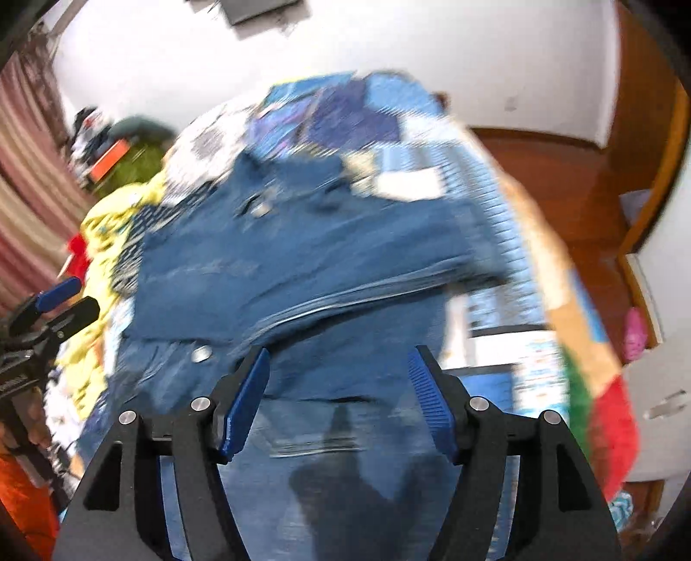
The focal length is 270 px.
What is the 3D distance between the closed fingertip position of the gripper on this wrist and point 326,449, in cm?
8.0

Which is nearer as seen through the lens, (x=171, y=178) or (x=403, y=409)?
(x=403, y=409)

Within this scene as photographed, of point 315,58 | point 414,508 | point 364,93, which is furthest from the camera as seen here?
point 315,58

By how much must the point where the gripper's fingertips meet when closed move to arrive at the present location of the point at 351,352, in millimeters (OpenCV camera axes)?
(10, 16, 76)

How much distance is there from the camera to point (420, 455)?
0.15 meters

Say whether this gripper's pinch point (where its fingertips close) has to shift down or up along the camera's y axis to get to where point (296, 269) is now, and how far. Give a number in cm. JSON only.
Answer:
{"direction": "up", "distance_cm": 5.3}

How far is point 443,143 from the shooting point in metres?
0.45

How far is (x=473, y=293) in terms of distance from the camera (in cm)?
23.3

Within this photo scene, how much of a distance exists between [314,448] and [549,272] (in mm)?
292

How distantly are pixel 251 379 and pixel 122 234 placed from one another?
662mm

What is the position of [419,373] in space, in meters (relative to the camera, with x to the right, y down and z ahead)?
(0.033, 0.035, 0.100)

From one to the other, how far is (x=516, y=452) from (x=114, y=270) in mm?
659

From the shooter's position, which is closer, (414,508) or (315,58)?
(414,508)

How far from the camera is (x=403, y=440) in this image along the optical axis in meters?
0.16

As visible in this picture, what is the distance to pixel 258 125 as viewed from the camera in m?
0.59

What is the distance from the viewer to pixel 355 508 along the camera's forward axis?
126 millimetres

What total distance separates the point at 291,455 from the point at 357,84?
2.518ft

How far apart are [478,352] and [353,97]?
622 millimetres

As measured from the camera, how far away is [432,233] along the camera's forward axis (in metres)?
0.24

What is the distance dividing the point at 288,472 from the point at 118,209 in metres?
0.72

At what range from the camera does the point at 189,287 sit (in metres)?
0.30

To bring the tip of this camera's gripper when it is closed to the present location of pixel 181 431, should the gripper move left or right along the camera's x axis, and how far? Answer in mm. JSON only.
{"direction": "left", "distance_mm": 46}

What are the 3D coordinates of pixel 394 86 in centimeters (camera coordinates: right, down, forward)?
(16.1, -56.4, 58.1)

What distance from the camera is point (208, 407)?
0.228 feet

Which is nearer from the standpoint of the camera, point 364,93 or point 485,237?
point 485,237

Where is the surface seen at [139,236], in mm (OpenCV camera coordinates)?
(-439, -110, 463)

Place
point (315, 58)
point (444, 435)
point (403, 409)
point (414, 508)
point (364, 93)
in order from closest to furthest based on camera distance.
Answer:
point (444, 435) → point (414, 508) → point (403, 409) → point (364, 93) → point (315, 58)
